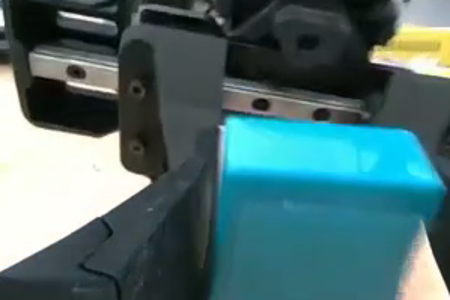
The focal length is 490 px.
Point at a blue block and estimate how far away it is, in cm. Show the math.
Position in the image: (331, 187)
Endpoints: (215, 232), (408, 251)
Apparent span = √((408 − 215)² + (251 − 232)²) = 194 px
True span ≈ 3.5 cm
Depth = focal length × true span ÷ apparent span = 490 × 3.5 ÷ 194 = 8.8 cm
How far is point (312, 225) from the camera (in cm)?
8.4
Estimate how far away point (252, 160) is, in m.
0.081
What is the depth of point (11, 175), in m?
0.357
